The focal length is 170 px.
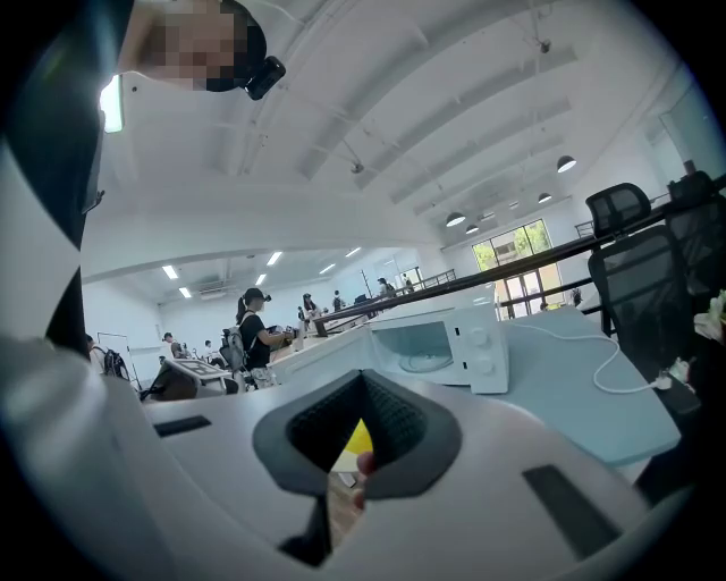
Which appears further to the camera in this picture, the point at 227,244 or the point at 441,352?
the point at 227,244

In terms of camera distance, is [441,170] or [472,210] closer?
[441,170]

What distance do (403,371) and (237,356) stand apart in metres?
1.511

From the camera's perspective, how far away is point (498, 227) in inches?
201.29

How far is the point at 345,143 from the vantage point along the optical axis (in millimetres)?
2315

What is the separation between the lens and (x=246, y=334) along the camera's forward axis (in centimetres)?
137.5

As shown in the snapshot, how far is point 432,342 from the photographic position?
0.710m

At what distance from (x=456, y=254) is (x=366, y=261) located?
323.4cm

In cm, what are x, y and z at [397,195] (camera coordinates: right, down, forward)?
(104.1, -279.2, 484.9)

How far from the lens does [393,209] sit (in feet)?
16.256

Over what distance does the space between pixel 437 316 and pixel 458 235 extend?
646.0 cm

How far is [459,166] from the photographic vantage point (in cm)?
370.1

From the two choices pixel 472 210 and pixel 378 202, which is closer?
pixel 378 202

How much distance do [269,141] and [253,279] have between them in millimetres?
4737

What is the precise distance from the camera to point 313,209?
3069 millimetres

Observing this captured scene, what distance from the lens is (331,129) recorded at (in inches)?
86.54

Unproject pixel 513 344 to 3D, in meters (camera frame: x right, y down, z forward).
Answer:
(0.557, 0.215, 0.501)
